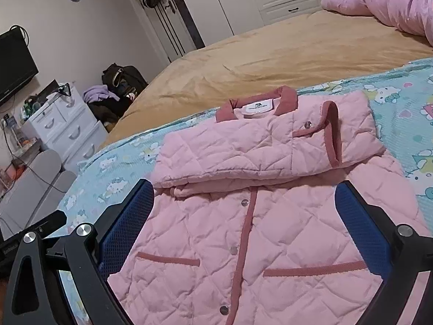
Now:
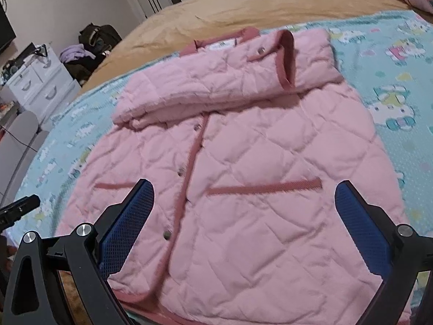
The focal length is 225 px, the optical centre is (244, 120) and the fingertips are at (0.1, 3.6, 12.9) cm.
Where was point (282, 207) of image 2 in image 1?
[337, 286]
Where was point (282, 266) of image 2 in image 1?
out of view
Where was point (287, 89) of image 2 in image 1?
[336, 167]
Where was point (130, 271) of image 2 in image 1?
out of view
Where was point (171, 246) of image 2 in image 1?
[231, 322]
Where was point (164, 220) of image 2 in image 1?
[221, 297]
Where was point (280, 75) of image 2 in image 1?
[330, 155]
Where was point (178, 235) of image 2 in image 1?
[237, 311]
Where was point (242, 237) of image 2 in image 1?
[301, 315]
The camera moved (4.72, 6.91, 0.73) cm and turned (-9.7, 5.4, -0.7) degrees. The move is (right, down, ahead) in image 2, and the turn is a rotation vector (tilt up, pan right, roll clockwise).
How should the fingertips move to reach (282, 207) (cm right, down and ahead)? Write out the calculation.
Same point in image 1: (337, 286)
Lens distortion: too large to triangulate
Depth by eye: about 22.8 cm
Right of the camera: about 4.1 cm
Down from the camera: about 9.4 cm
Offset = (right, down, depth) - fingertips = (4.1, 9.4, 22.8) - (0.1, 3.6, 12.9) = (4.0, 5.8, 9.9) cm
Between the fingers? no
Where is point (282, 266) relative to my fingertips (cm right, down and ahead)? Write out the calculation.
Same point in image 1: out of view, so can't triangulate
Depth by eye: about 17.6 cm
Right of the camera: about 3.5 cm
Down from the camera: about 13.7 cm
Offset = (right, down, depth) - fingertips = (3.5, 13.7, 17.6) - (0.1, 3.6, 12.9) = (3.4, 10.1, 4.7) cm
Between the fingers? no
